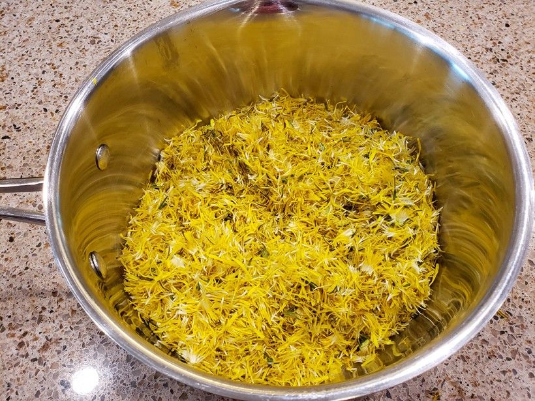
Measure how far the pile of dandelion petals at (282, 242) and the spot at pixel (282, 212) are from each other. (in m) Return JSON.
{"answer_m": 0.021}

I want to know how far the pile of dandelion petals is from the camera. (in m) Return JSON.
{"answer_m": 0.333}

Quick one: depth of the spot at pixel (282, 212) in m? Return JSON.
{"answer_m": 0.347}

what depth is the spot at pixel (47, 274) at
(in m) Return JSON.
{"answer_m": 0.344}

